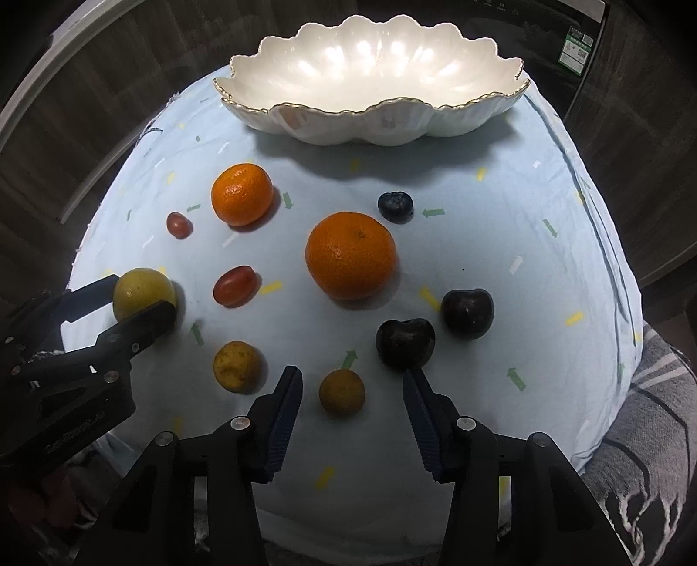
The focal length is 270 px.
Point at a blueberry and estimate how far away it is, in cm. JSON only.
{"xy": [395, 207], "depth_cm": 15.6}
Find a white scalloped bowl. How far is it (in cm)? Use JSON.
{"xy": [370, 83], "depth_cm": 21.9}
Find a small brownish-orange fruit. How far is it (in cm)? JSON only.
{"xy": [342, 391], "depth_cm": 11.9}
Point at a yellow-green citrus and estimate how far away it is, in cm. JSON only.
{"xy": [142, 291], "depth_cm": 12.6}
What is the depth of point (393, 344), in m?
0.120
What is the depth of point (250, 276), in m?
0.150
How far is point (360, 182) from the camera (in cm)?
17.7
